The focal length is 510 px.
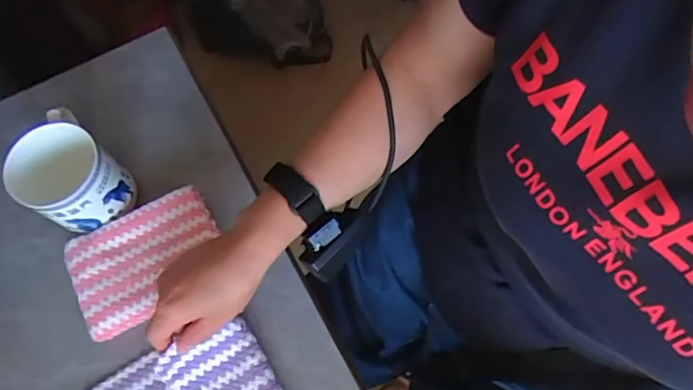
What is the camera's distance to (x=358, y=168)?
17.92 inches

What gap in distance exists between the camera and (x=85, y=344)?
19.43 inches

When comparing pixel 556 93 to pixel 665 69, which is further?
pixel 556 93

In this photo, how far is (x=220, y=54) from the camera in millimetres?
1185

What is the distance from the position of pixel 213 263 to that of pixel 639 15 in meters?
0.336

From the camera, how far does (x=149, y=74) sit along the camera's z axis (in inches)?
23.35

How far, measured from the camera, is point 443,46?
0.374 metres

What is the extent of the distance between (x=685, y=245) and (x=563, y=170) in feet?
0.215

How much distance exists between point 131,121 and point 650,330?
0.533 meters

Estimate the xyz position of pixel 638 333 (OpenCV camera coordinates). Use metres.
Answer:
(0.157, 0.074, 0.274)

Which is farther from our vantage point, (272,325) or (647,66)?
(272,325)

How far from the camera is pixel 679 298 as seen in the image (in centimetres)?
25.0

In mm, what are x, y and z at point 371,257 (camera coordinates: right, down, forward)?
(27, 69, 563)

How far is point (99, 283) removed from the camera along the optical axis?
48.6cm

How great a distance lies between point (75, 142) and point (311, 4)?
870mm

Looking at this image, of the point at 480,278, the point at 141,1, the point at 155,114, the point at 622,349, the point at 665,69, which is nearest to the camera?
the point at 665,69

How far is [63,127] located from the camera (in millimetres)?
465

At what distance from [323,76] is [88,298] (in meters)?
0.940

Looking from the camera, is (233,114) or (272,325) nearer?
(272,325)

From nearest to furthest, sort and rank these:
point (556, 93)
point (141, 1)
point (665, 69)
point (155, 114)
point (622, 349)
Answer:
point (665, 69) → point (556, 93) → point (622, 349) → point (155, 114) → point (141, 1)

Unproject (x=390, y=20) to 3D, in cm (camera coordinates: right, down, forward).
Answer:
(11.5, -46.0, 134.2)

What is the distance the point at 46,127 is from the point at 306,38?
82.3cm

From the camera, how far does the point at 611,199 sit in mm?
254
